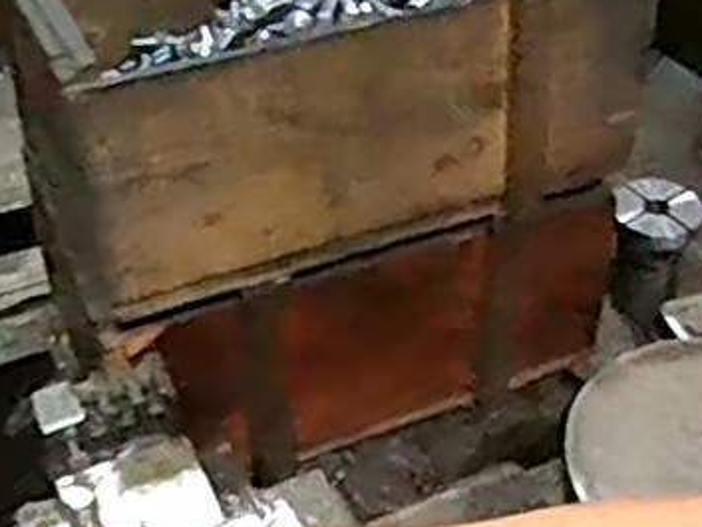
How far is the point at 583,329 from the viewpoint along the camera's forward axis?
32.32 inches

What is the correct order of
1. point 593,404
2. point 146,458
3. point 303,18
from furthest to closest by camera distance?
point 303,18 > point 593,404 > point 146,458

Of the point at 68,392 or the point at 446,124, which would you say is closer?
the point at 68,392

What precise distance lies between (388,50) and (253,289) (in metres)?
0.167

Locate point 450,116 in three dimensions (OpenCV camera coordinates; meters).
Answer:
(0.059, -0.088, 0.685)

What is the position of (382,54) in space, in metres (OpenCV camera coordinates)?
(0.018, -0.117, 0.642)

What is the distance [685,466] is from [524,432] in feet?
0.713

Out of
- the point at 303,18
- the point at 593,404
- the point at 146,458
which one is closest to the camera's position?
the point at 146,458

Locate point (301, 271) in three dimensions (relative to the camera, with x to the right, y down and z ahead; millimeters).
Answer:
(-29, 4, 688)

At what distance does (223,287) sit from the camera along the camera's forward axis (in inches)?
26.43

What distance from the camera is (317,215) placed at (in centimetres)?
67.5

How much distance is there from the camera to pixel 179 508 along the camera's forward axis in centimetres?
59.9

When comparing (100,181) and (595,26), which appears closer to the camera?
(100,181)

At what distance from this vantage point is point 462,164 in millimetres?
704

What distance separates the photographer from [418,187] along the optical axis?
0.701 meters

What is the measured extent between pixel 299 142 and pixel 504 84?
0.133m

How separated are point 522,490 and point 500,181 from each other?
190mm

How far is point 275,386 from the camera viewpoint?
0.781 meters

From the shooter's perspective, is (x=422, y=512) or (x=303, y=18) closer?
(x=422, y=512)

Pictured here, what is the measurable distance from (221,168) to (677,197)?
410 millimetres

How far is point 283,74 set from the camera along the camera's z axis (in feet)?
2.033

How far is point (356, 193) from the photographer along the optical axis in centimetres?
68.2

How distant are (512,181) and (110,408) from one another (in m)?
0.279
